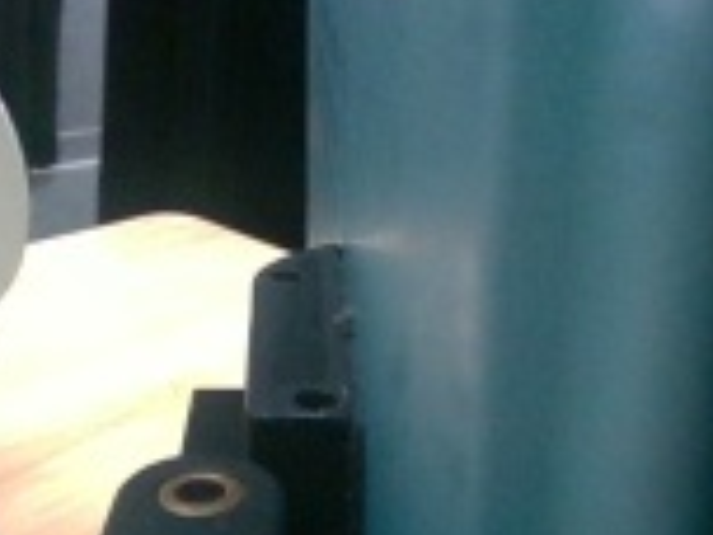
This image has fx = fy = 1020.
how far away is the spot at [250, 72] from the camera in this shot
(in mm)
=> 1366
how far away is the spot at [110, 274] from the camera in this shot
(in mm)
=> 586
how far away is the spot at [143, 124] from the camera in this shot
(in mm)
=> 1451
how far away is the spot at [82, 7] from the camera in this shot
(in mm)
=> 2371
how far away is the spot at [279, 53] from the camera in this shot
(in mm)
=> 1352
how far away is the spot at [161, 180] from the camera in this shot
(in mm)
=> 1482
